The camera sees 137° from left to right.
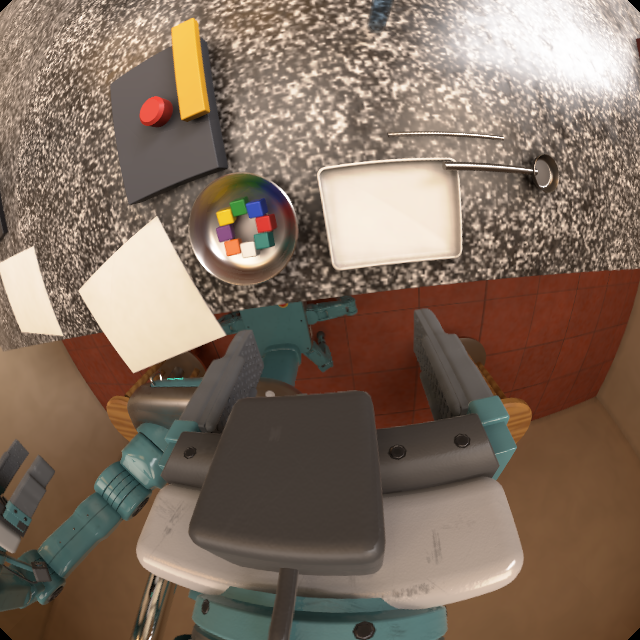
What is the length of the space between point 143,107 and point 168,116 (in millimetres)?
34

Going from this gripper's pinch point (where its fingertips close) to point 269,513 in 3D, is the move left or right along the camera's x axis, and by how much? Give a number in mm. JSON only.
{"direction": "left", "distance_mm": 16}

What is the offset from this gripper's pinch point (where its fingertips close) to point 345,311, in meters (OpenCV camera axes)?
(0.098, -0.047, 0.954)

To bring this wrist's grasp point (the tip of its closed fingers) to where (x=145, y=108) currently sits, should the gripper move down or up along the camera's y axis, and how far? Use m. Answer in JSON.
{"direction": "up", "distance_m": 0.243}

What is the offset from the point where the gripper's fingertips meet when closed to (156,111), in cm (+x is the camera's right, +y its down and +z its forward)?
(-18.3, -23.4, 2.8)

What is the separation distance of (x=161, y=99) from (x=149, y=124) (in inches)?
1.23

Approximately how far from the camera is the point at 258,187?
26.6 cm

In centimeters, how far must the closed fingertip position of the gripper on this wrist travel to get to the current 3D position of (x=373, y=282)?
18.9

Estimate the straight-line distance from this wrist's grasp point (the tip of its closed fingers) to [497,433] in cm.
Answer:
10.6

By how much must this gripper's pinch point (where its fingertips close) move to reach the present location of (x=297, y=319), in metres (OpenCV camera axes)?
(-0.102, -0.014, 0.954)

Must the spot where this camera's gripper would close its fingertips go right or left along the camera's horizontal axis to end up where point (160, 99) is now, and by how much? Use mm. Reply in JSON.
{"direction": "left", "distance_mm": 180}

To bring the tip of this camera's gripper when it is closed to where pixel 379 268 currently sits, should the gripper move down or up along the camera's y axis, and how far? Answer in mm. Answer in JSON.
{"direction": "up", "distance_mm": 75}

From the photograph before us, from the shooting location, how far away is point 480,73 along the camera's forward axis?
18.1 cm

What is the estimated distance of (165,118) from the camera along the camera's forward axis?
201mm

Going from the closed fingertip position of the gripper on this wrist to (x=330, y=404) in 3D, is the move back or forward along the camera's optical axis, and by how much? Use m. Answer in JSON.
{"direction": "back", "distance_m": 0.106}

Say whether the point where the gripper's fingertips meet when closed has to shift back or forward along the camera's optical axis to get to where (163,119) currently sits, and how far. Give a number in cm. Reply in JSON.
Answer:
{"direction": "forward", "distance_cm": 4.2}

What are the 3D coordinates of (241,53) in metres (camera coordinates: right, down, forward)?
(-0.092, -0.313, 0.192)

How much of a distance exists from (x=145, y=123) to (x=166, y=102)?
33 mm

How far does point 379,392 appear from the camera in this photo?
164.0cm

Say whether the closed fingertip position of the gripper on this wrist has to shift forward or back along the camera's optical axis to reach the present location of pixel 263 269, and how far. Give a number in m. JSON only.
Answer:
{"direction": "forward", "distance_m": 0.150}
